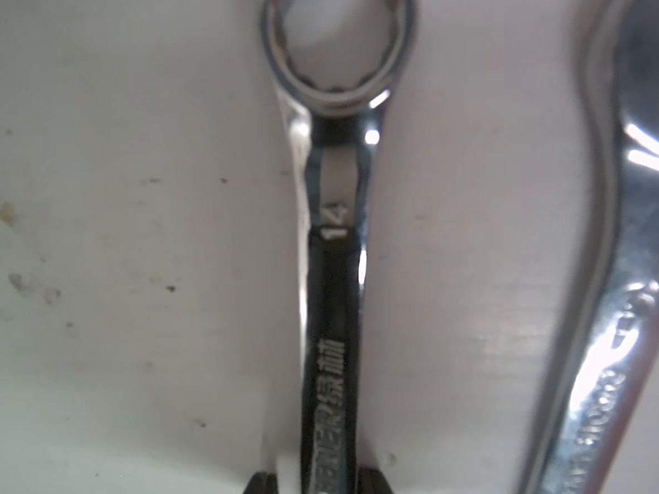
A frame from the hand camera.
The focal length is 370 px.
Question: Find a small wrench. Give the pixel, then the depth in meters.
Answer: (331, 294), 0.070 meters

